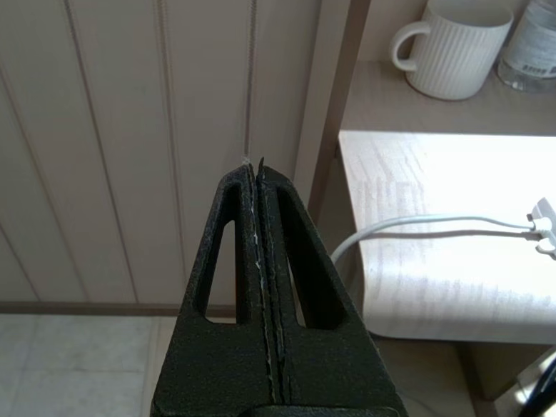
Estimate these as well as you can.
**Any idea how far point column 180, row 1 is from point column 170, row 26? In millimeters, please. Roughly is fine. Return JSON.**
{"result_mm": 36}

**Tell me if point column 72, row 380 is farther away than point column 382, row 146. Return JSON.**
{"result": true}

**depth of point column 372, row 49
In millimeters, please. Roughly is fine. Return JSON.**
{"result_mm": 605}

